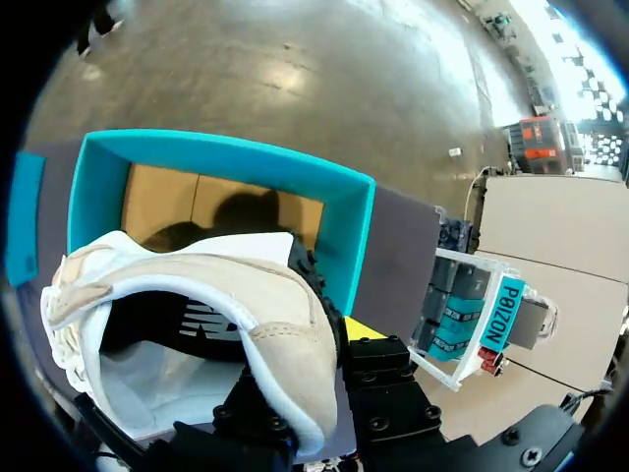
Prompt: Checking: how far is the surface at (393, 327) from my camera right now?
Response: In this image, the depth of the surface at (393, 327) is roughly 1.5 feet.

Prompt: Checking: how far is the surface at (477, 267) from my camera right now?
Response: In this image, the depth of the surface at (477, 267) is roughly 3.5 feet.

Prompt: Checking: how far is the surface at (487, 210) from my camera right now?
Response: In this image, the depth of the surface at (487, 210) is roughly 5.4 feet.

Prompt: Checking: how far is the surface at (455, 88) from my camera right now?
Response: In this image, the depth of the surface at (455, 88) is roughly 5.3 feet.

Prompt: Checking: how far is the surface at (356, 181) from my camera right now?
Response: In this image, the depth of the surface at (356, 181) is roughly 0.7 feet.

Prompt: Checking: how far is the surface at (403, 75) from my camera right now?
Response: In this image, the depth of the surface at (403, 75) is roughly 4.3 feet.

